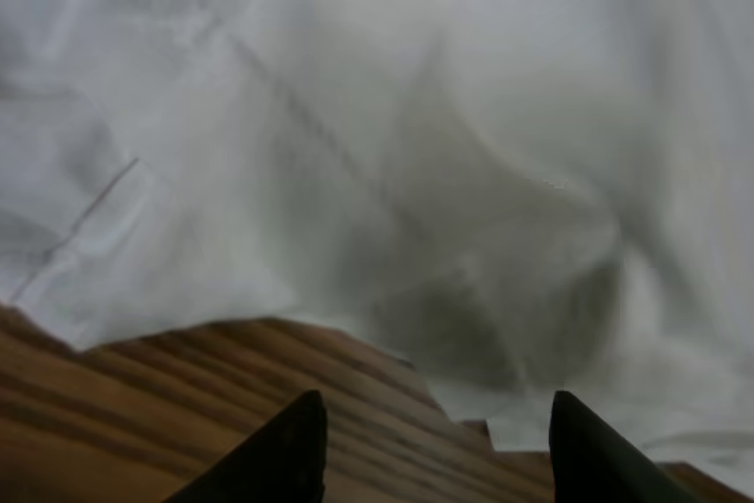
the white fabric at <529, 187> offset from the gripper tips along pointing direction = 27 mm
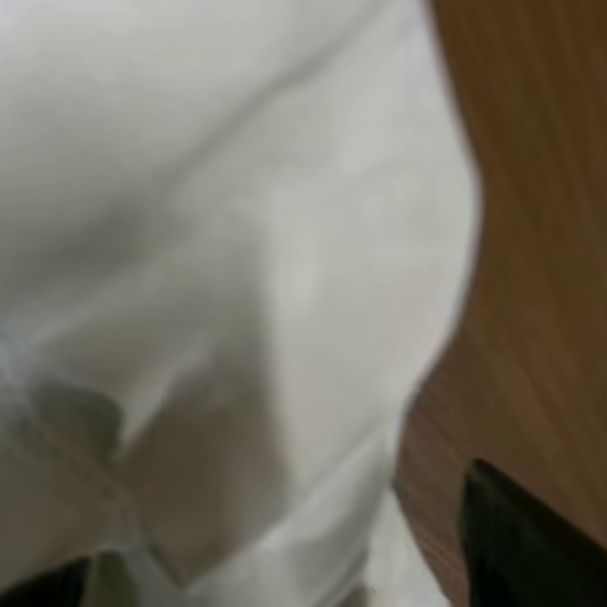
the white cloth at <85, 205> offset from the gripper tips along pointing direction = 21 mm
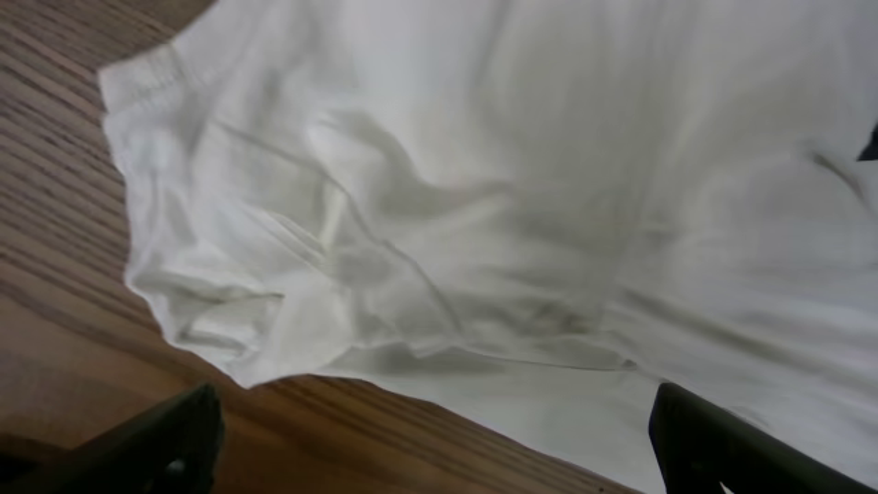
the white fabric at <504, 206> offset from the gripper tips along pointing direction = 102 mm
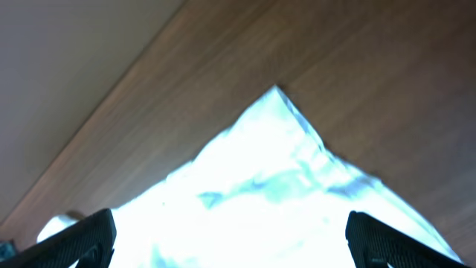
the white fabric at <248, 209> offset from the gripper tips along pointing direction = 227 mm
